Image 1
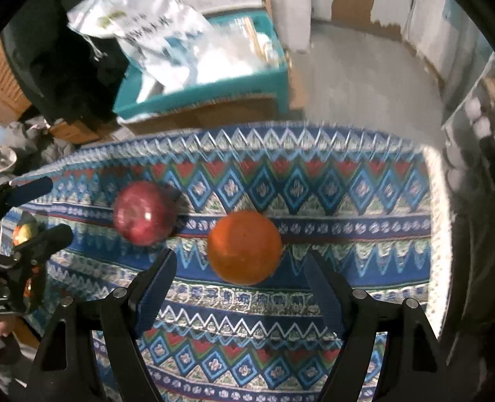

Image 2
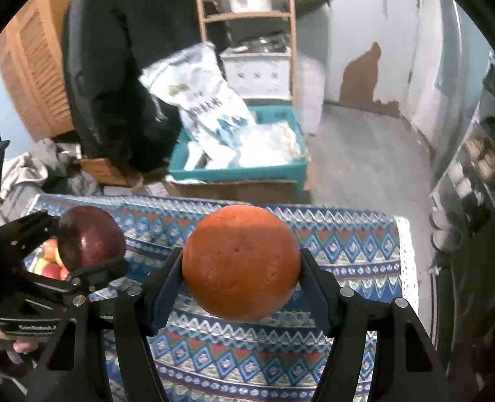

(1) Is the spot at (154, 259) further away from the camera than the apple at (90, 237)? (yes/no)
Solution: yes
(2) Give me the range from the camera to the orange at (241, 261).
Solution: around 3.6 inches
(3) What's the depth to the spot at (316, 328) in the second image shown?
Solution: around 9.6 inches
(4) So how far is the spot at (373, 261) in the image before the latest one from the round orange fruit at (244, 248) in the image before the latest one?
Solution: around 5.4 inches
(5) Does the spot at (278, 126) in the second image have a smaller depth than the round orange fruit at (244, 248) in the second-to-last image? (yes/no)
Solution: no
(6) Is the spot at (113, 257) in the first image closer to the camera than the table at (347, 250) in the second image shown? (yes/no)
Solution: yes
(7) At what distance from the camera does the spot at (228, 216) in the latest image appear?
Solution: around 4.2 inches
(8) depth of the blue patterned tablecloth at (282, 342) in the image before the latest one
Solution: around 6.7 inches
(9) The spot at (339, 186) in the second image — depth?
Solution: around 33.8 inches
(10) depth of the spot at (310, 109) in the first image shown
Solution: around 26.1 inches
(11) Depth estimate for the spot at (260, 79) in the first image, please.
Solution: around 11.5 inches
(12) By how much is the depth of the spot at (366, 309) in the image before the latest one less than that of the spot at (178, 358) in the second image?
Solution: 6.4 inches
